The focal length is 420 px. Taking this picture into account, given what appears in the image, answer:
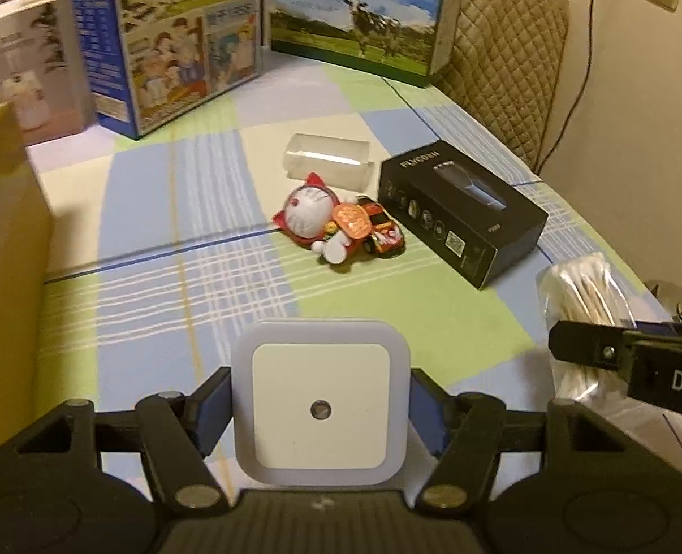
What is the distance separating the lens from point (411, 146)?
0.44 m

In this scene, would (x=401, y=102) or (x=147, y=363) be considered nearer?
(x=147, y=363)

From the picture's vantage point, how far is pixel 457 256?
0.32 meters

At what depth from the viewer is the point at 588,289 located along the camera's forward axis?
0.594 feet

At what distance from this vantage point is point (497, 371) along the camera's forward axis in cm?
26.5

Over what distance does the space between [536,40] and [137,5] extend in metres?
0.79

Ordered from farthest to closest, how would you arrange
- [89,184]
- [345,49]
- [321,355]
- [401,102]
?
[345,49], [401,102], [89,184], [321,355]

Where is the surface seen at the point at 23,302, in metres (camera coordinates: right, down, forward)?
(-0.220, 0.019, 0.232)

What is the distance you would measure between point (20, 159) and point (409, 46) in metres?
0.49

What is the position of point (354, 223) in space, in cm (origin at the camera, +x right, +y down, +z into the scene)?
(1.0, -3.9, 30.3)

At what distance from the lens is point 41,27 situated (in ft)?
1.02

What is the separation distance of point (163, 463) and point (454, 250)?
0.28 m

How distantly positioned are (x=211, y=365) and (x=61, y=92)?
38.7cm

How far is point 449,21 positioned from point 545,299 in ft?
1.66

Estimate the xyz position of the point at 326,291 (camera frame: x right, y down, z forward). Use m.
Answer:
(-0.011, 0.010, 0.303)

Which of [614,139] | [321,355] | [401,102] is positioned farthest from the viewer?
[614,139]

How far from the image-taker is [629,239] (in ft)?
2.54

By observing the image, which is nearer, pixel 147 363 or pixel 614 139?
pixel 147 363

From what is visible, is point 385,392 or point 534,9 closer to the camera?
point 385,392

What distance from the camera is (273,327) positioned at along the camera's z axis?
141 mm

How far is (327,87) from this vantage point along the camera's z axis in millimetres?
532

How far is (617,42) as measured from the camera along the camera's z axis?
0.64 meters

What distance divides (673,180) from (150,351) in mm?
907
